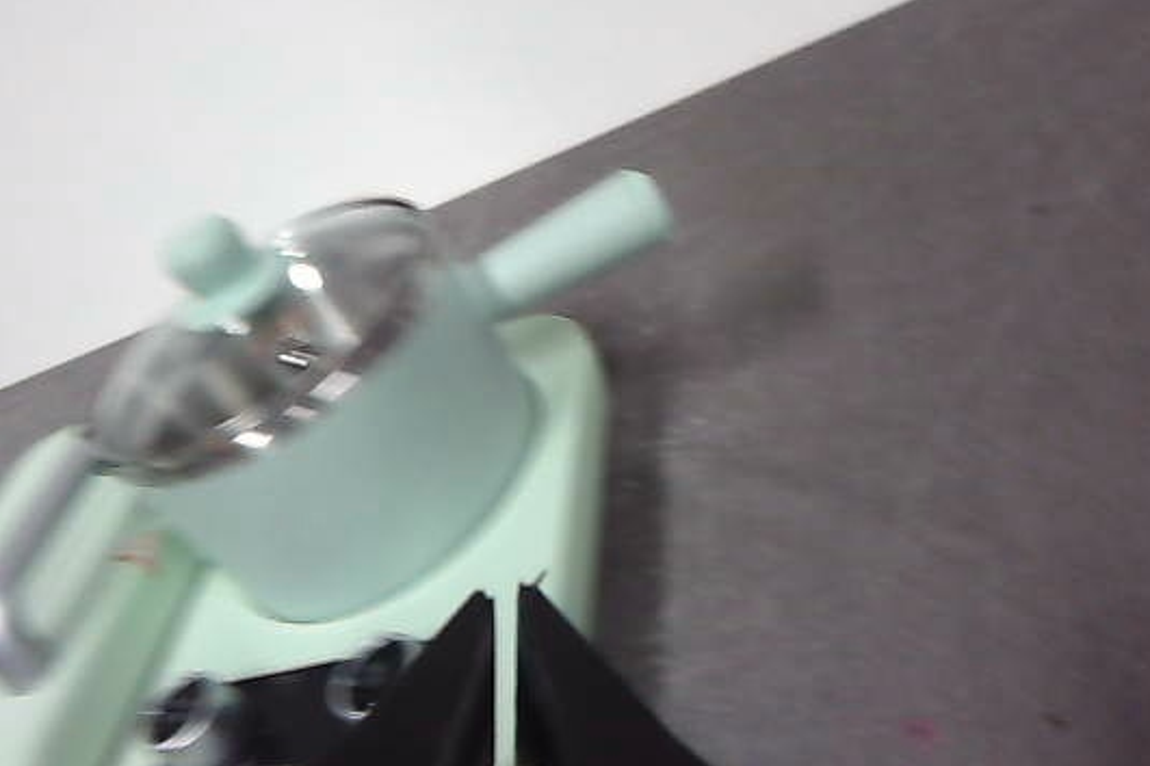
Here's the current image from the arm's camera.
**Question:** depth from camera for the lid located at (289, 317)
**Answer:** About 353 millimeters from the camera.

